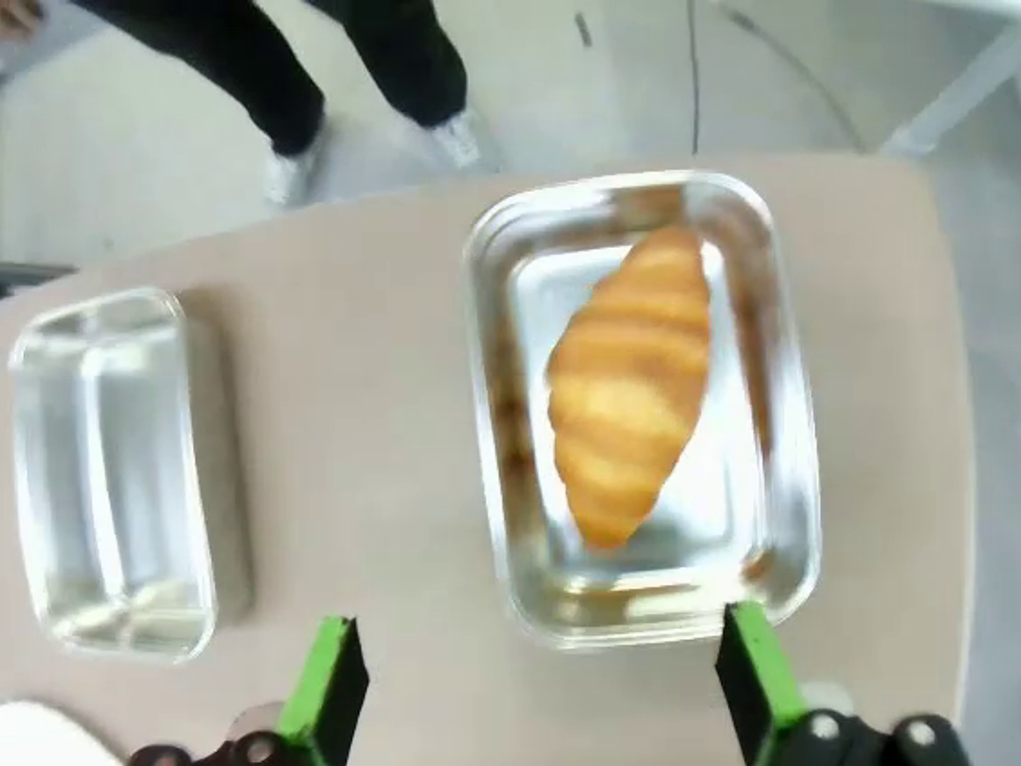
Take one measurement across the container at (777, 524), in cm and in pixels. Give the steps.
Real size ≈ 13.1 cm
Opposite edges: (475, 427), (811, 389)
Size in the image = √((811 - 475)² + (427 - 389)²) = 338 px
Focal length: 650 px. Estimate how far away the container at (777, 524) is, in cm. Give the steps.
Depth = focal length × real size / size in the image = 650 × 13.1 / 338 = 25.2 cm
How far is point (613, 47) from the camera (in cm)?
113.0
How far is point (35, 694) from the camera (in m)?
0.36
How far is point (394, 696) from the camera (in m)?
0.32
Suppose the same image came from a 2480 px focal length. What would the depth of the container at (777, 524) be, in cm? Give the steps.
Depth = focal length × real size / size in the image = 2480 × 13.1 / 338 = 96.1 cm
